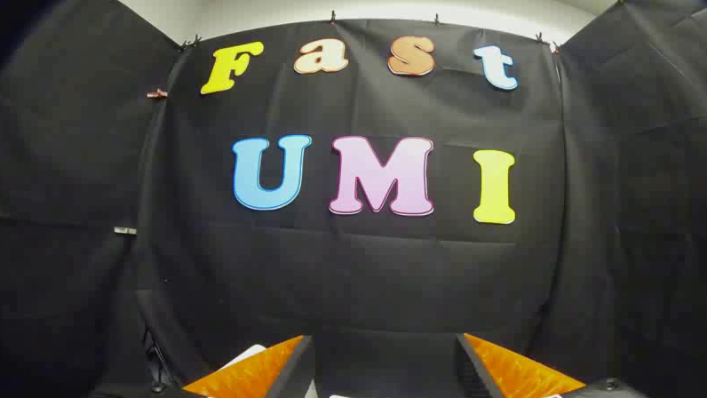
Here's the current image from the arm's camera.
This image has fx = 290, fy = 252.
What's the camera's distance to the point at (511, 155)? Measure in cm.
97.0 centimetres
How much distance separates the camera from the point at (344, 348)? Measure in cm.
87.5 centimetres
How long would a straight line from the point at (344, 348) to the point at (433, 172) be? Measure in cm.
76.2 centimetres
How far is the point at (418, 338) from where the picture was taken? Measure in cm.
85.6 centimetres
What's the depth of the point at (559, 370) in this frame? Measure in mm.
709 millimetres
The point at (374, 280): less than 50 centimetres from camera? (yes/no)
No
